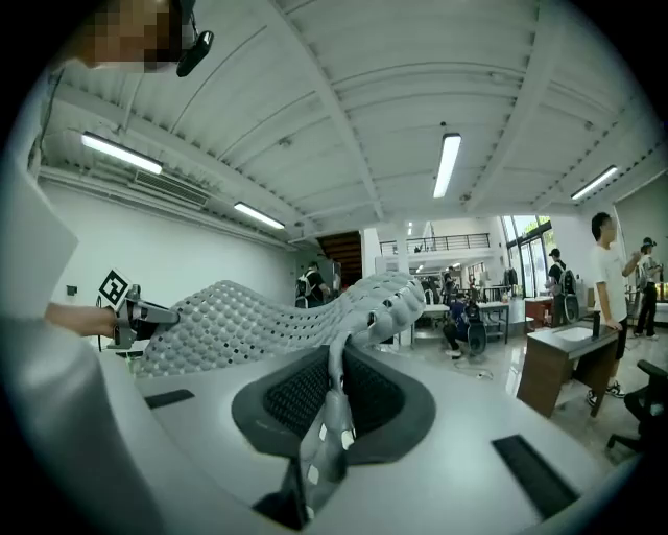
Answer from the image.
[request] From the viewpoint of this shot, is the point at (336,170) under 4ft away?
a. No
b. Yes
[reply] a. No
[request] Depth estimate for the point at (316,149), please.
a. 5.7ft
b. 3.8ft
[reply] a. 5.7ft
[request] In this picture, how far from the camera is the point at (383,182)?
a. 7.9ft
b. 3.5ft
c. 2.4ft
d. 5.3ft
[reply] a. 7.9ft
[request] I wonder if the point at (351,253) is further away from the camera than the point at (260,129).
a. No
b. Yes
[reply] b. Yes
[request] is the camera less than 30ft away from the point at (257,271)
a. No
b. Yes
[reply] b. Yes
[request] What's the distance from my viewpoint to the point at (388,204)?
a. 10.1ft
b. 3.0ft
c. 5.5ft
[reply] a. 10.1ft
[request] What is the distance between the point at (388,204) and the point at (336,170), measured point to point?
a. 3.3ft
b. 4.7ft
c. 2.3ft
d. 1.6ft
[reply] b. 4.7ft
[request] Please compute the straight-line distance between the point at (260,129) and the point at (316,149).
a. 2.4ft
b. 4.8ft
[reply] a. 2.4ft
